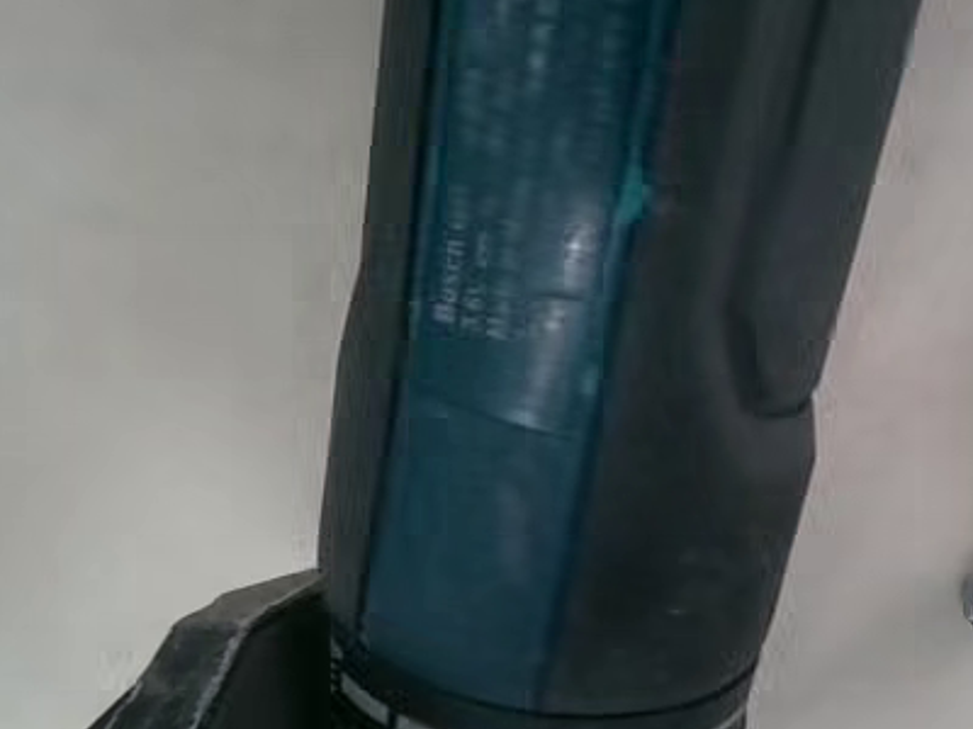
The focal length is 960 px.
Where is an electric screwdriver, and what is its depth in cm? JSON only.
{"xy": [633, 105], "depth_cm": 5.6}
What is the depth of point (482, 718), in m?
0.07
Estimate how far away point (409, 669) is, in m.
0.07
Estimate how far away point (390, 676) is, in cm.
7.3
